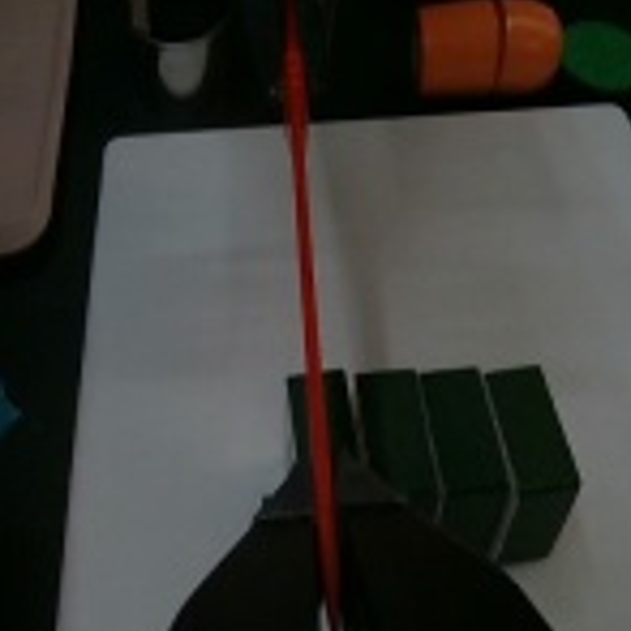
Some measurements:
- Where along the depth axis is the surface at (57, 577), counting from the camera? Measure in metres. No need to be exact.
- 0.23 metres
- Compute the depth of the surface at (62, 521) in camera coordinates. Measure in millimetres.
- 238 millimetres
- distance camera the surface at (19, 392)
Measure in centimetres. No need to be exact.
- 27 centimetres
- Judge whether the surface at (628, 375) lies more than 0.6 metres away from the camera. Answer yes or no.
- no
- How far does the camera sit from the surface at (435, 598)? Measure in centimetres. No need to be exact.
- 8 centimetres
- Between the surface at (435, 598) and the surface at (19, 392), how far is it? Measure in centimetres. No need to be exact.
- 23 centimetres
